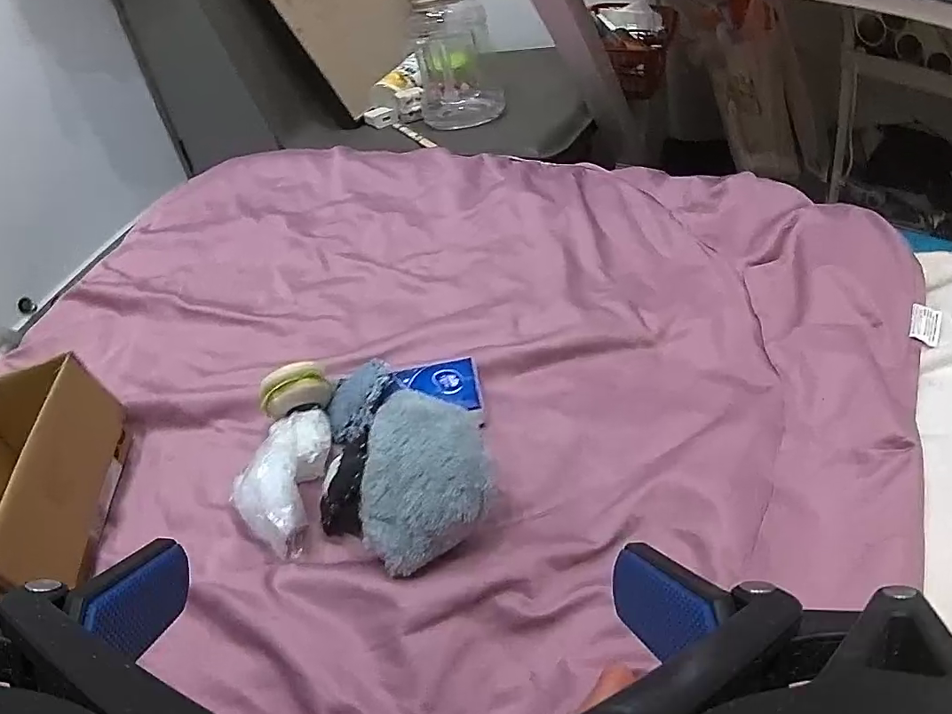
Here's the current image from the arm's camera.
Input: Which side of centre would the cardboard box at 17,479 appear on in a copy of this photo wrongly mirrored left-to-right once, right or left?
Output: right
Input: Would lifting the cardboard box at 17,479 straight up in the picture leave it on the right side of the image?
Output: no
